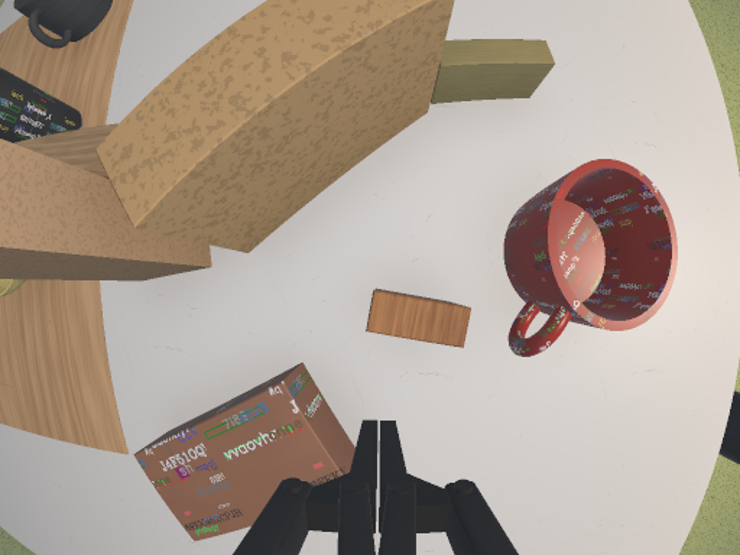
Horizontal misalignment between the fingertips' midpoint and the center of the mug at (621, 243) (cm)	14.0 cm
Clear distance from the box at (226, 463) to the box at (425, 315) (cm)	5.2 cm
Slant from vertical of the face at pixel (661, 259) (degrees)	0°
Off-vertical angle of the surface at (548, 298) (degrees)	1°
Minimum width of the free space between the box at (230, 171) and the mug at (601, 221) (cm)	8.7 cm
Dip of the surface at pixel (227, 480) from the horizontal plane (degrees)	0°
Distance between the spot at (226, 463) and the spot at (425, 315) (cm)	14.2 cm
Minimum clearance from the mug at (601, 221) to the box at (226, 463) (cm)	11.3 cm
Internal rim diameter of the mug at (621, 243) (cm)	7.7 cm
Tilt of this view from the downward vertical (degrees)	3°
